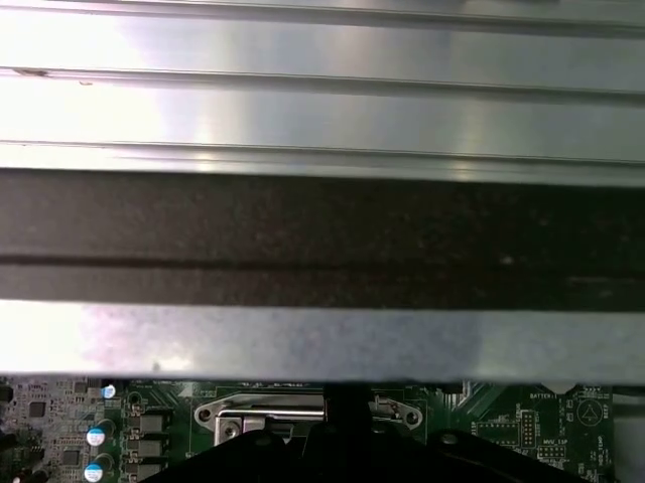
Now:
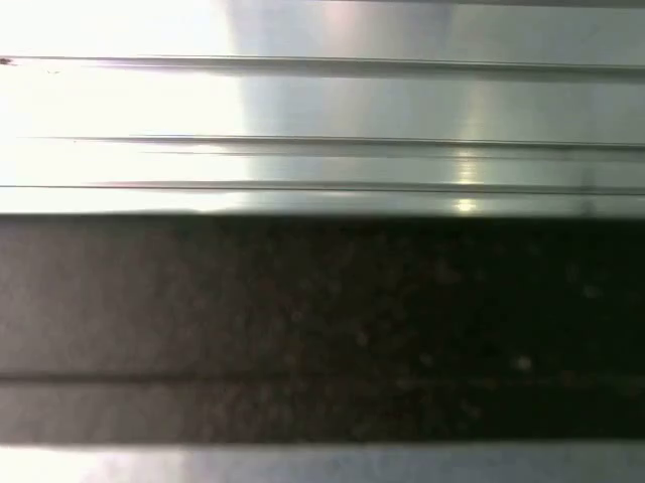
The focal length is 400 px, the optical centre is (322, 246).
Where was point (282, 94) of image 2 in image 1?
[291, 110]
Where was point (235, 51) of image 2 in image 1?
[248, 69]
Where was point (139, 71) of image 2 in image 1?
[156, 85]
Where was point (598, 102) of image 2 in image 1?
[588, 125]
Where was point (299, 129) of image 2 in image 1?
[307, 143]
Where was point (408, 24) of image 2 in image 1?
[411, 48]
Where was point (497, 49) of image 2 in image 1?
[494, 74]
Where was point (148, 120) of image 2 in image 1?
[163, 131]
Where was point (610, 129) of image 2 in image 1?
[599, 150]
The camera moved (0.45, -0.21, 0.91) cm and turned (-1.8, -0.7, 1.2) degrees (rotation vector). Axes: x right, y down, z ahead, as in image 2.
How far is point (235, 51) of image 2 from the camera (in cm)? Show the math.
Same point in image 1: (248, 69)
Lens distortion: small
Corrected for the turn = (248, 69) rotated by (1.8, 0.7, -1.2) degrees = (248, 56)
Disparity in x = 248 − 235 = 13 px
Pixels from centre = 248 − 322 = -74 px
Depth = (focal length × move right − pixels from centre × move ahead) / disparity = (400 × 0.45 − (-74) × 0.91) / 13 = (180 − (-67.34)) / 13 = 247.34 / 13 = 19.0 cm
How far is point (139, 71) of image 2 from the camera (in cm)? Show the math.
Same point in image 1: (156, 85)
Lens distortion: small
Corrected for the turn = (156, 85) rotated by (1.8, 0.7, -1.2) degrees = (156, 75)
Disparity in x = 156 − 139 = 17 px
Pixels from centre = 156 − 322 = -166 px
Depth = (focal length × move right − pixels from centre × move ahead) / disparity = (400 × 0.45 − (-166) × 0.91) / 17 = (180 − (-151.06)) / 17 = 331.06 / 17 = 19.5 cm
